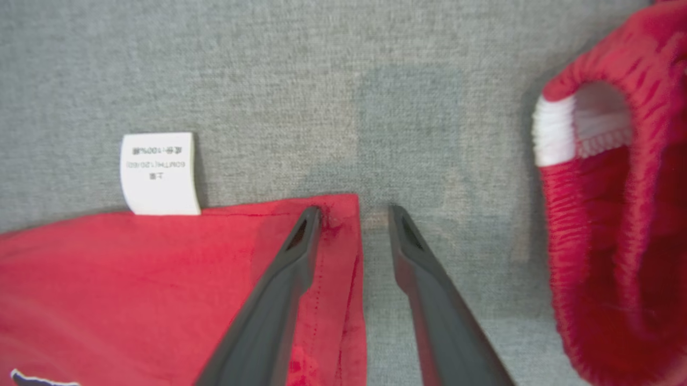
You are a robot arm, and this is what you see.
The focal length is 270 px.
To centre the garment at (609, 134) by extending the frame, which side should I extend, left or right? right
If someone blew on the garment at (609, 134) from the side facing away from the middle of the photo, which way would it drift in the image, right or left? left
